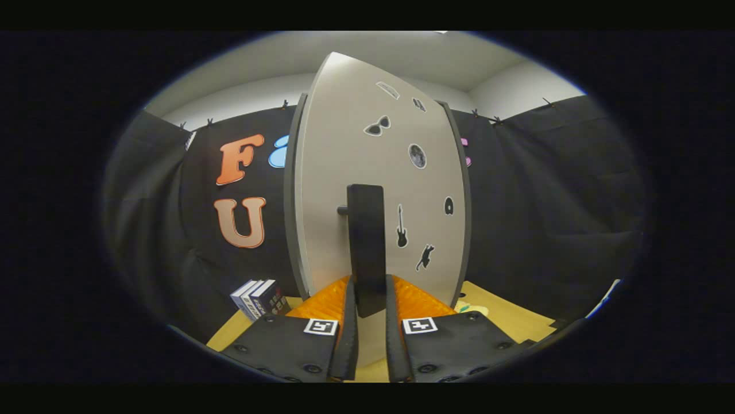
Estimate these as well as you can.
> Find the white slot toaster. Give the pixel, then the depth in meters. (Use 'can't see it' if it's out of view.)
can't see it
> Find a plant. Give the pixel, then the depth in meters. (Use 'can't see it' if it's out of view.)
can't see it
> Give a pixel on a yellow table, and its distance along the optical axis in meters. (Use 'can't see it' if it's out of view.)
[505, 319], 0.425 metres
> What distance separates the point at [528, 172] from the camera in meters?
It's 0.821 metres away.
